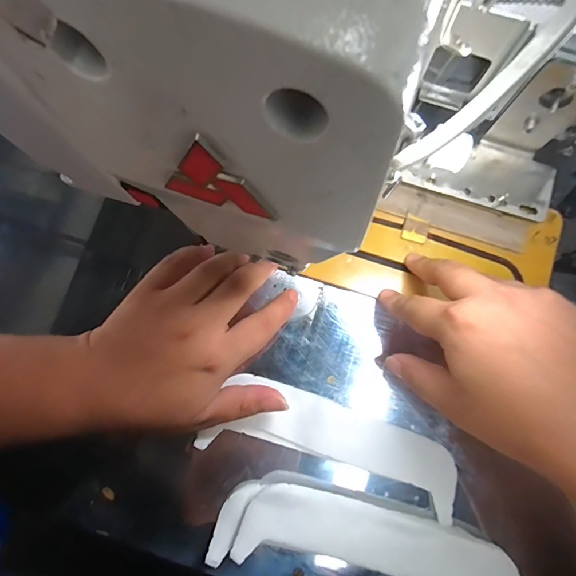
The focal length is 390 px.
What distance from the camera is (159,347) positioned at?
250mm

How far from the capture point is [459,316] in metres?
0.220

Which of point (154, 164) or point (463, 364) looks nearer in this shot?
point (154, 164)

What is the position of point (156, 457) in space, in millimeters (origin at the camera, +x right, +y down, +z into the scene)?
(-137, 176, 402)

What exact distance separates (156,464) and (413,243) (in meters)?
0.333

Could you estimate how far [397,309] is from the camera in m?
0.279

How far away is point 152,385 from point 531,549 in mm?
306

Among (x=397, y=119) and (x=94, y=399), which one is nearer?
(x=397, y=119)

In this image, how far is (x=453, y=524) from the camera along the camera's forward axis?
0.921ft

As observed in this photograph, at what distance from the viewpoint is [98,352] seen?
0.250 metres

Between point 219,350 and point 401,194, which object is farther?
point 401,194

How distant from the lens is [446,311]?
0.230 m

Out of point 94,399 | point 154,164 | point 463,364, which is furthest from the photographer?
point 94,399

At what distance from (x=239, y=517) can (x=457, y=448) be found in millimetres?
171

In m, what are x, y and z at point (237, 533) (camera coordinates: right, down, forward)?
(-0.036, 0.173, 0.273)

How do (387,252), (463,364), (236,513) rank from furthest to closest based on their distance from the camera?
(387,252)
(236,513)
(463,364)

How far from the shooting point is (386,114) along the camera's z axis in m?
0.071

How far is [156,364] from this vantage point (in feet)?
0.811

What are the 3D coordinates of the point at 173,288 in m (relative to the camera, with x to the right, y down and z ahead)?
(-0.078, 0.000, 0.264)

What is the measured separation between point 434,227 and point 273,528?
0.259m

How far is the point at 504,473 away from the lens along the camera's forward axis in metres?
0.303

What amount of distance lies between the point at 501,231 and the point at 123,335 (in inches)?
11.84

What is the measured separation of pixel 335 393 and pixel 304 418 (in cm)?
3.1
